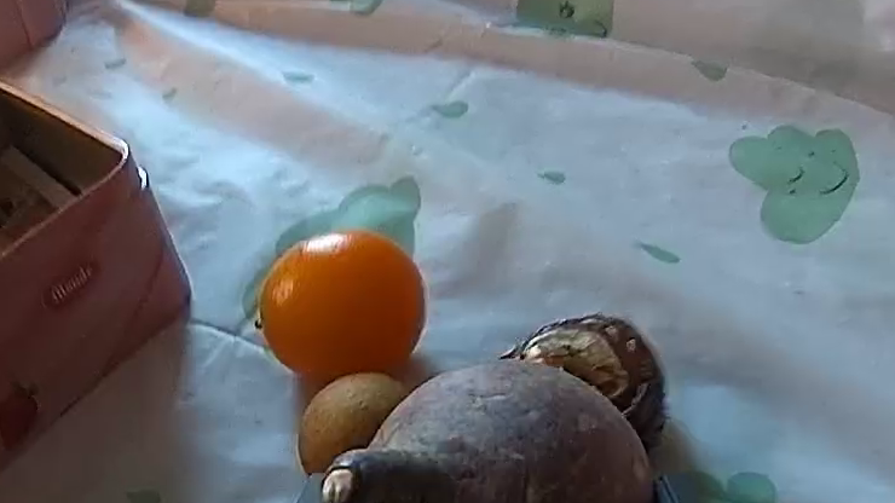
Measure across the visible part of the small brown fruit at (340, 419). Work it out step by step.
True size ≈ 2.5 cm
Endpoints: (300, 460), (387, 374)
Size in pixels = √((387 − 300)² + (460 − 374)²) = 122 px
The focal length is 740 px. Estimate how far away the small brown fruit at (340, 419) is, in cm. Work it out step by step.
Depth = focal length × true size ÷ size in pixels = 740 × 2.5 ÷ 122 = 15.2 cm
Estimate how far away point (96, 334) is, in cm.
17.3
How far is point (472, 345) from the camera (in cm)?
18.0
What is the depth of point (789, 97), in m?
0.25
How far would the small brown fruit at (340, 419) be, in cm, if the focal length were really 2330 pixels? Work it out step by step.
Depth = focal length × true size ÷ size in pixels = 2330 × 2.5 ÷ 122 = 47.7 cm
